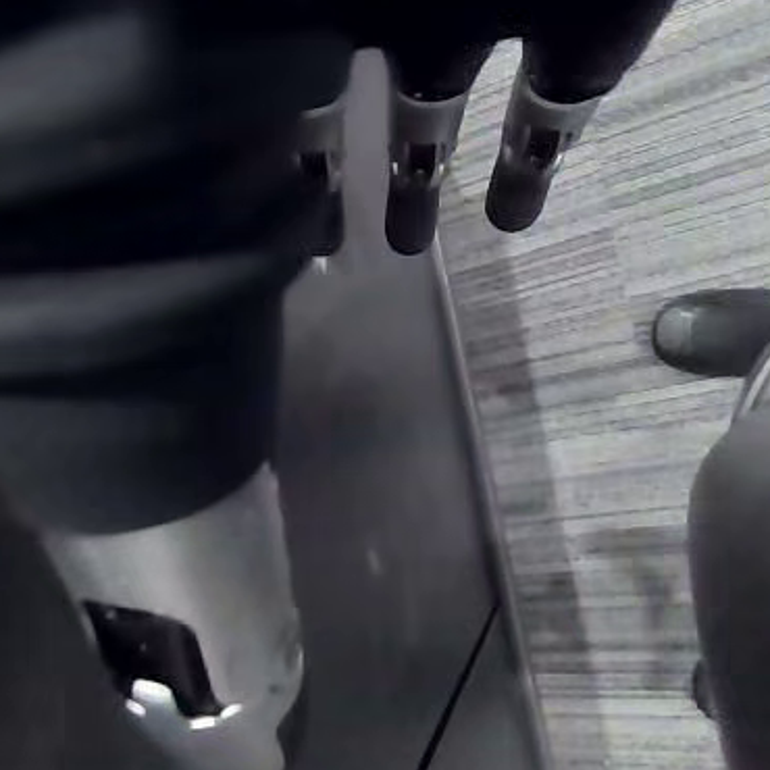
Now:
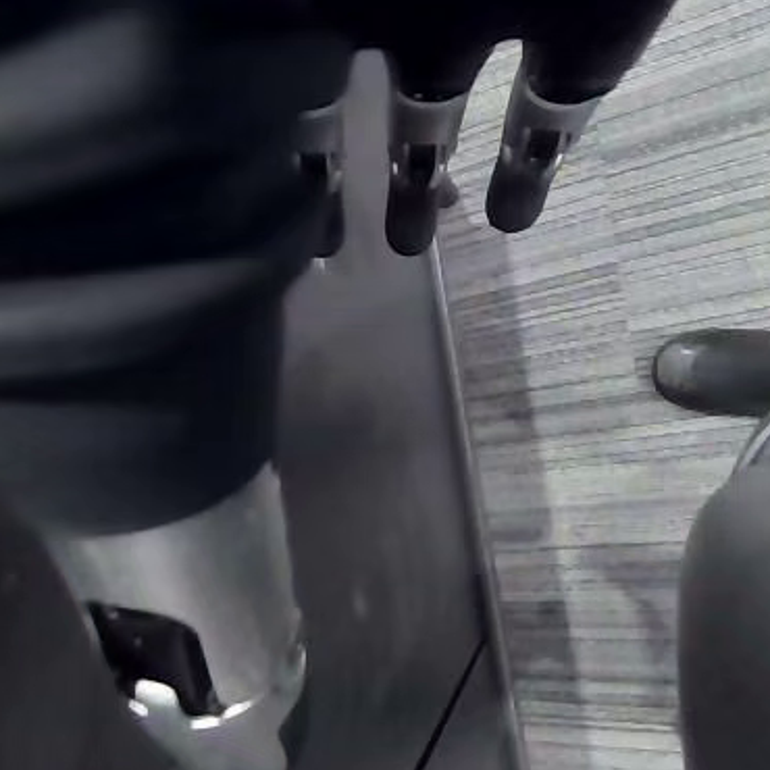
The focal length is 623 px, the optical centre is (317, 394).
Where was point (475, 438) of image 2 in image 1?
[480, 412]
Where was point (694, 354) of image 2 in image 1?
[692, 316]
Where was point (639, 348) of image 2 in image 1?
[638, 313]
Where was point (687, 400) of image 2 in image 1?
[688, 363]
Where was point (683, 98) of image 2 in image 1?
[672, 58]
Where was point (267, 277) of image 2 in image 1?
on the gripper
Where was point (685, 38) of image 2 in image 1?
out of view
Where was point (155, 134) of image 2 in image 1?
on the gripper
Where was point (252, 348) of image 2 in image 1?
on the gripper
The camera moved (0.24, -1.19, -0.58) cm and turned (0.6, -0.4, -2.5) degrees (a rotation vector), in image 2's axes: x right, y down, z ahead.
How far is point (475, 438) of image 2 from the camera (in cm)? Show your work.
Match in image 1: (480, 412)
Lens distortion: small
Corrected for the turn = (480, 412) rotated by (-0.6, 0.4, 2.5) degrees = (484, 426)
Shift in y = 426 − 438 = -12 px
Pixels from centre = 426 − 394 = 32 px
Depth = (focal length × move down − pixels from centre × move ahead) / shift = (623 × (-1.19) − 32 × (-0.58)) / (-12) = (-741.37 − (-18.56)) / (-12) = -722.81 / (-12) = 60.2 cm
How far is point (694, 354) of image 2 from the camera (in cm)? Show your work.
Match in image 1: (692, 316)
Lens distortion: small
Corrected for the turn = (692, 316) rotated by (-0.6, 0.4, 2.5) degrees = (700, 339)
Shift in y = 339 − 354 = -15 px
Pixels from centre = 339 − 394 = -55 px
Depth = (focal length × move down − pixels from centre × move ahead) / shift = (623 × (-1.19) − (-55) × (-0.58)) / (-15) = (-741.37 − 31.9) / (-15) = -773.27 / (-15) = 51.6 cm
